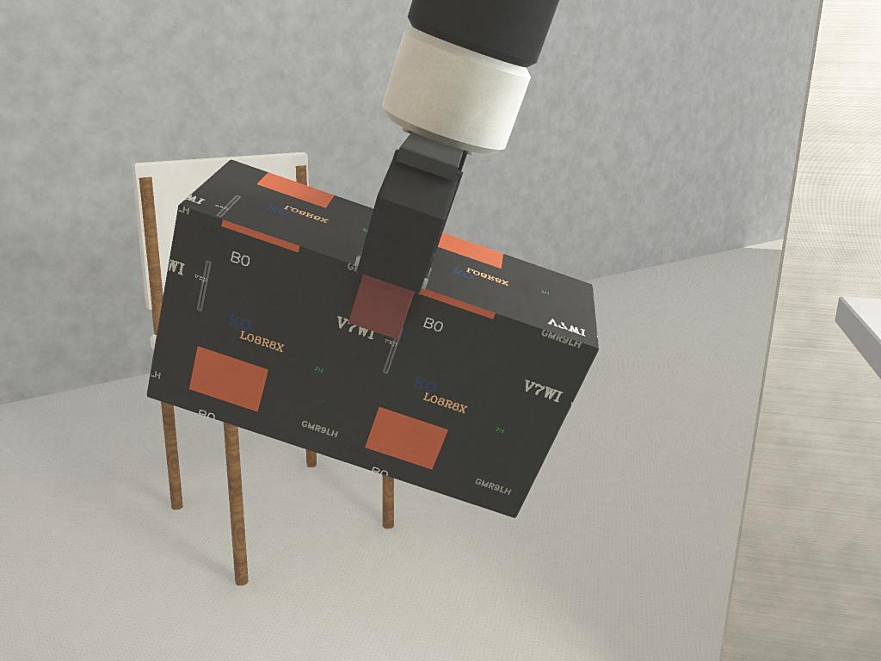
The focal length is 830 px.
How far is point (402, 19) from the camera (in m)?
3.148
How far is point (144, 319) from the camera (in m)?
2.850
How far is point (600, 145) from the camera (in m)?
3.988
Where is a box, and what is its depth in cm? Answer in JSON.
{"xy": [354, 384], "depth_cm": 37.3}
